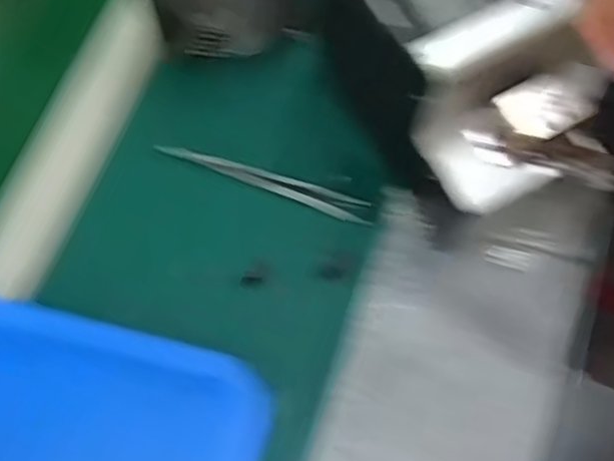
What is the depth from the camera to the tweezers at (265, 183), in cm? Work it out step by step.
Edges: (157, 144), (372, 217)
Real size parallel to the image plane ≈ 16.0 cm
Size in the image = √((372 − 157)² + (217 − 144)²) = 227 px
Focal length ≈ 690 px
Depth = focal length × real size ÷ size in the image = 690 × 16.0 ÷ 227 = 48.6 cm
